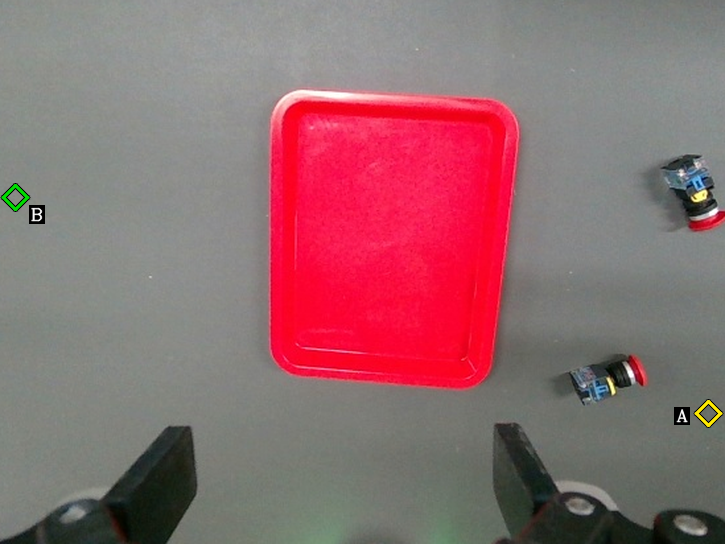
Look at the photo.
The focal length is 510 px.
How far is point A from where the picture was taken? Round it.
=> roughly 24in
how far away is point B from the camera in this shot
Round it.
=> roughly 25in
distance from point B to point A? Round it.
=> roughly 35in
